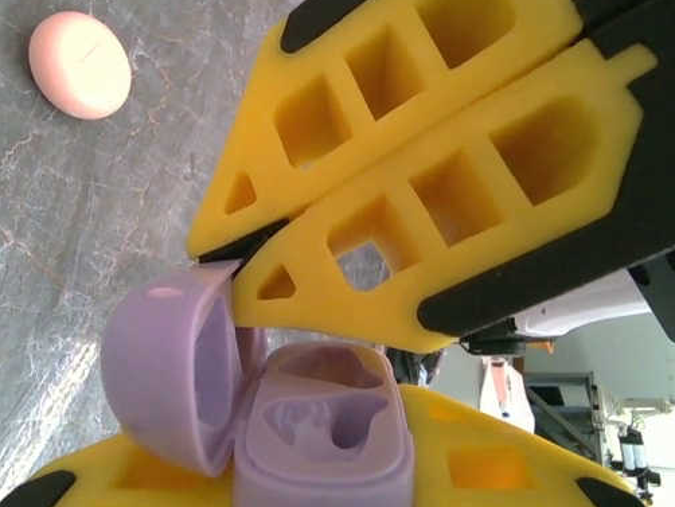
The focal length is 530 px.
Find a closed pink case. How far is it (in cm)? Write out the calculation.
Pixel: (80, 63)
Opposite edges: (37, 87), (121, 44)
Apparent span = sqrt((121 - 37)^2 + (87 - 44)^2) = 94 px
Actual span: about 4.6 cm
Depth = focal length * actual span / apparent span = 530 * 4.6 / 94 = 25.9 cm
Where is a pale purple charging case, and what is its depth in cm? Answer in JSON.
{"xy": [322, 468], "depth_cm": 5.3}
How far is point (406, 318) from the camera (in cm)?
6.6
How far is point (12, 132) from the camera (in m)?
0.228
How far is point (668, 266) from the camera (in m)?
0.100
